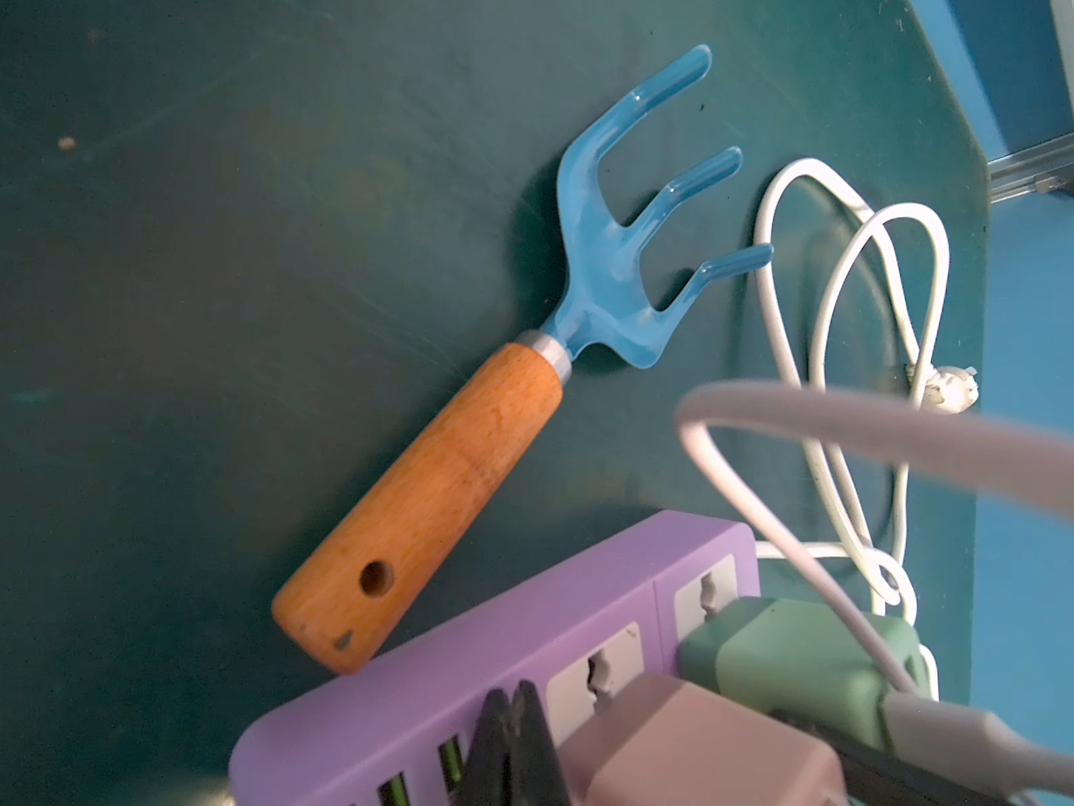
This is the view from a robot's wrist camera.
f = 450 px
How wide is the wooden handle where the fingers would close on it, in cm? 2.1 centimetres
